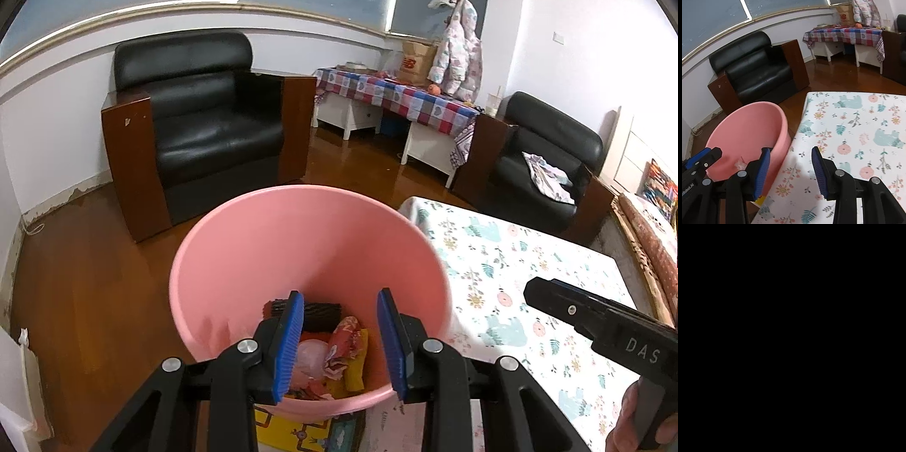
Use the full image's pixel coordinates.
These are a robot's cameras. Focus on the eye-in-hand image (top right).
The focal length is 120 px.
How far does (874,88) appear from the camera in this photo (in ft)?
3.336

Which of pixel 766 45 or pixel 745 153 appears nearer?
pixel 745 153

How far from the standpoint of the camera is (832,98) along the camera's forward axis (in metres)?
0.281

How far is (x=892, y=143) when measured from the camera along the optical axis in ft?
0.530

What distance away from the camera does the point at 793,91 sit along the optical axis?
1257 millimetres

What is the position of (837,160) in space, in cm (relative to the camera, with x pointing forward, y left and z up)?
(18.0, -7.0, -7.7)

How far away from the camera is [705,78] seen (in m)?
1.295

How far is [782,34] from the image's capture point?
1588 millimetres

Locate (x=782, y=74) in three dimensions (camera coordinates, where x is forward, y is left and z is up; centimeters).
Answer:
(107.9, 10.8, 33.9)

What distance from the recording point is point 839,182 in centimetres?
6.7

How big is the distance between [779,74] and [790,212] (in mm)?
1062

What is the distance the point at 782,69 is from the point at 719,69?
2.549ft

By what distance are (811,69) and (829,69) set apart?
27.4cm

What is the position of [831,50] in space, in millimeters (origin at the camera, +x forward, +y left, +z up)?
(1712, -581, 979)

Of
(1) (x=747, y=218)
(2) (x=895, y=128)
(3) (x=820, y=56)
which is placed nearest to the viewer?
(1) (x=747, y=218)

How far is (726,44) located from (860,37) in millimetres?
1615

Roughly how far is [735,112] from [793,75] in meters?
0.923

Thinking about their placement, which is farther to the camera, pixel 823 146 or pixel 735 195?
pixel 823 146

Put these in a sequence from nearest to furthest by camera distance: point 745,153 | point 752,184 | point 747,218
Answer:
point 747,218, point 752,184, point 745,153

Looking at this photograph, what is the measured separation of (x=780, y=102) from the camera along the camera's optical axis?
1234mm

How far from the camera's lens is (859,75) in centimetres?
125.5

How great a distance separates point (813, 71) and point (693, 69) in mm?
1653

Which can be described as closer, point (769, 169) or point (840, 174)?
point (840, 174)
